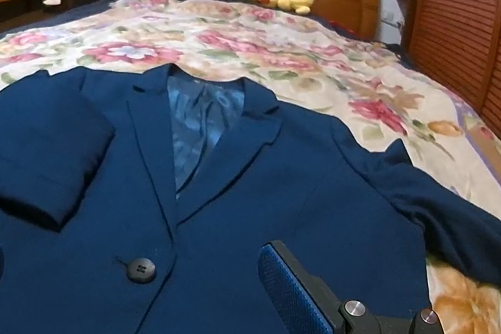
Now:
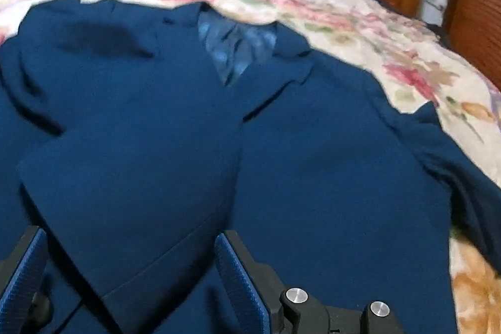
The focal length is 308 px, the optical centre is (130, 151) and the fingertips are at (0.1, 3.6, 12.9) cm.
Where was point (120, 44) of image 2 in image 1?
[93, 121]
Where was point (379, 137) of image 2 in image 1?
[351, 186]
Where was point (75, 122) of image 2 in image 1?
[51, 205]
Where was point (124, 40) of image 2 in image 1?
[97, 115]
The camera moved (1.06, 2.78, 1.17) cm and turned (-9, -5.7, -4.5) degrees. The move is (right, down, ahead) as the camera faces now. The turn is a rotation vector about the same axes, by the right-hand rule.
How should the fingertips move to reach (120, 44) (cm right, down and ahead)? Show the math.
In image 1: (93, 121)
Lens distortion: too large to triangulate
Estimated depth ≈ 28.5 cm
Right of the camera ≈ -1.0 cm
Down from the camera ≈ -10.3 cm
Offset = (right, down, depth) − fingertips = (-1.0, -10.3, 28.5) − (0.1, 3.6, 12.9) = (-1.1, -13.9, 15.6) cm
Between the fingers? no
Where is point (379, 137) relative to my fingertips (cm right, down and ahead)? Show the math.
In image 1: (351, 186)
Lens distortion: too large to triangulate
Estimated depth ≈ 20.2 cm
Right of the camera ≈ 21.7 cm
Down from the camera ≈ -1.2 cm
Offset = (right, down, depth) − fingertips = (21.7, -1.2, 20.2) − (0.1, 3.6, 12.9) = (21.6, -4.8, 7.3) cm
Between the fingers? no
